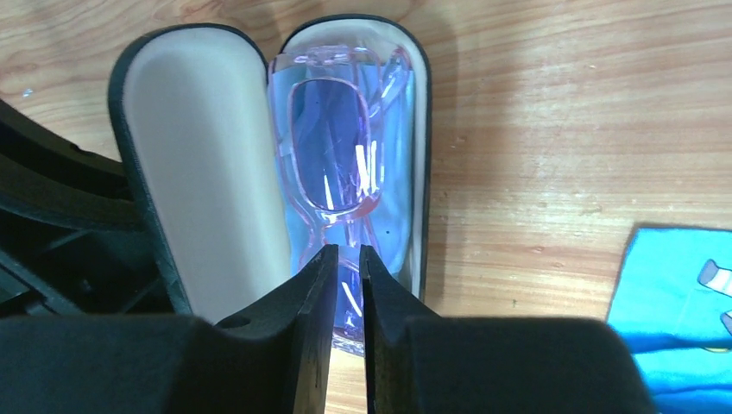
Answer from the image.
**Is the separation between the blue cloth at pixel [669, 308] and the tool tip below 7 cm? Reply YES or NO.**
NO.

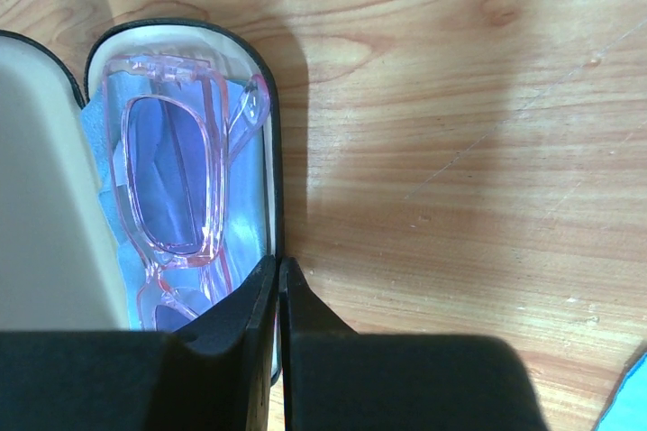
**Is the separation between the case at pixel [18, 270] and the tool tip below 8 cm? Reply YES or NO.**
NO.

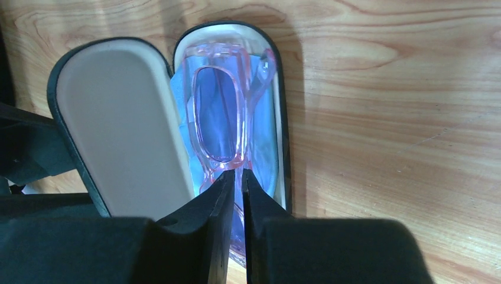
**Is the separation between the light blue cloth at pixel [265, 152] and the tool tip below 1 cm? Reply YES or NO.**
NO.

